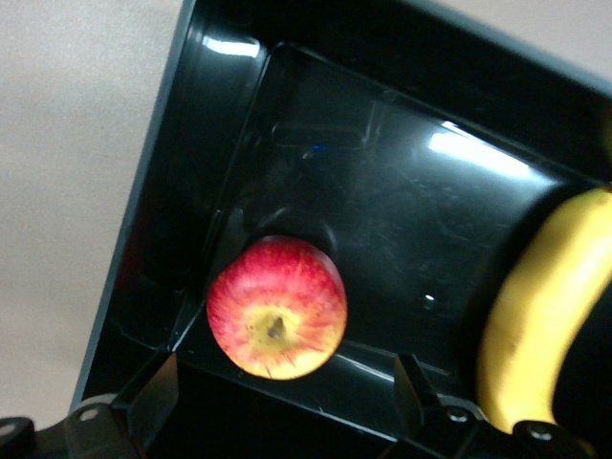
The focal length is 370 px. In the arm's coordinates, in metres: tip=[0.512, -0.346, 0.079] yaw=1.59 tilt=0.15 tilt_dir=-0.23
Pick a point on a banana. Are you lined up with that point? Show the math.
Banana: at (549, 294)
Where the gripper would land: (289, 352)
Gap right in the picture: about 0.139 m
Gap up in the picture: about 0.018 m
Picture right, in the arm's axes = (cos(yaw), sin(yaw)) = (cos(1.59), sin(1.59)) = (-0.019, 1.000)
Picture up, in the arm's axes = (-sin(yaw), cos(yaw)) = (-1.000, -0.019)
Move = gap right * picture right + gap up * picture up = 0.139 * (-0.019, 1.000) + 0.018 * (-1.000, -0.019) = (-0.021, 0.139) m
New position = tip + move = (0.512, -0.346) + (-0.021, 0.139) = (0.491, -0.207) m
Length of the move = sqrt((-0.021)^2 + 0.139^2) = 0.141 m
Lined up (within 0.02 m)? 0.141 >= 0.02, so no
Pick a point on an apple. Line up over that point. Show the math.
Apple: at (277, 313)
Where the gripper would land: (289, 352)
Gap right in the picture: about -0.006 m
Gap up in the picture: about 0.021 m
Picture right, in the arm's axes = (cos(yaw), sin(yaw)) = (cos(1.59), sin(1.59)) = (-0.019, 1.000)
Picture up, in the arm's axes = (-sin(yaw), cos(yaw)) = (-1.000, -0.019)
Move = gap right * picture right + gap up * picture up = -0.006 * (-0.019, 1.000) + 0.021 * (-1.000, -0.019) = (-0.021, -0.006) m
New position = tip + move = (0.512, -0.346) + (-0.021, -0.006) = (0.491, -0.352) m
Length of the move = sqrt((-0.021)^2 + (-0.006)^2) = 0.022 m
Lined up before moving (within 0.02 m)? 0.022 >= 0.02, so no
